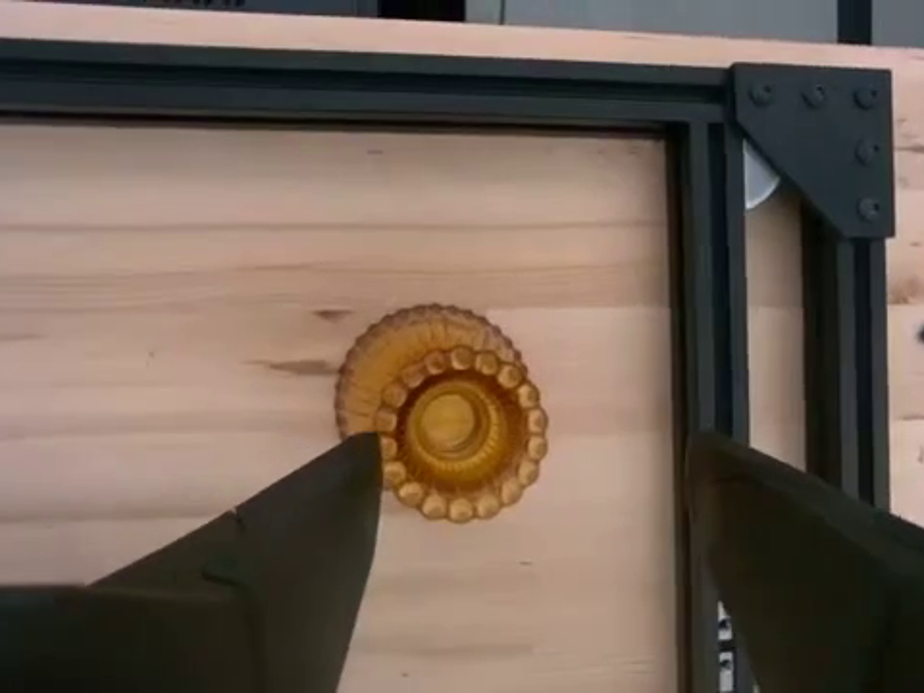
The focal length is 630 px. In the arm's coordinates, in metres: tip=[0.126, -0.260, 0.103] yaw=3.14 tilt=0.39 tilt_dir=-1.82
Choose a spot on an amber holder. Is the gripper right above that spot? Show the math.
Amber holder: pixel (441, 409)
Going straight down, the gripper lands at: (514, 435)
Gap right in the picture ≈ -0.016 m
Gap up in the picture ≈ 0.006 m
Picture right, in the arm's axes = (cos(yaw), sin(yaw)) = (cos(3.14), sin(3.14)) = (-1.000, 0.002)
Picture up, in the arm's axes = (-sin(yaw), cos(yaw)) = (-0.002, -1.000)
Move = gap right × picture right + gap up × picture up = -0.016 × (-1.000, 0.002) + 0.006 × (-0.002, -1.000) = (0.016, -0.006) m
Target = tip + move = (0.126, -0.260) + (0.016, -0.006) = (0.142, -0.266) m
Distance to move = √(0.016² + (-0.006)²) = 0.017 m
Lined up (within 0.02 m)? 0.017 < 0.02, so yes
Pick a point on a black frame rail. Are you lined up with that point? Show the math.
Black frame rail: pixel (701, 289)
Going straight down, the gripper lands at: (514, 435)
Gap right in the picture ≈ 0.078 m
Gap up in the picture ≈ 0.042 m
Picture right, in the arm's axes = (cos(yaw), sin(yaw)) = (cos(3.14), sin(3.14)) = (-1.000, 0.002)
Picture up, in the arm's axes = (-sin(yaw), cos(yaw)) = (-0.002, -1.000)
Move = gap right × picture right + gap up × picture up = 0.078 × (-1.000, 0.002) + 0.042 × (-0.002, -1.000) = (-0.078, -0.042) m
Target = tip + move = (0.126, -0.260) + (-0.078, -0.042) = (0.048, -0.302) m
Distance to move = √((-0.078)² + (-0.042)²) = 0.089 m
Lined up (within 0.02 m)? 0.089 ≥ 0.02, so no
